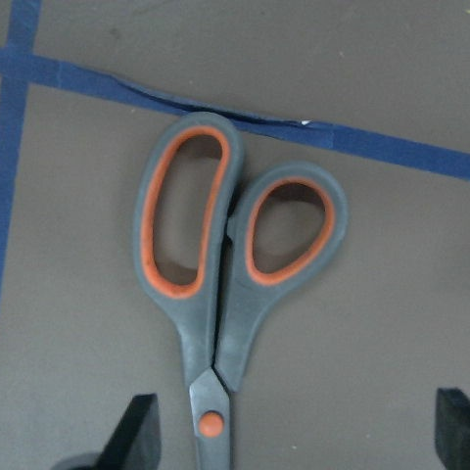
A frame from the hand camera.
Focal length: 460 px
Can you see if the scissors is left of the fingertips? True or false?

True

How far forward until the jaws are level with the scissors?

Approximately 21 millimeters.

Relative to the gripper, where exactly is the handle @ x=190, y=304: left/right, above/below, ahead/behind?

Looks like 39 millimeters to the left, 31 millimeters up and 16 millimeters forward.

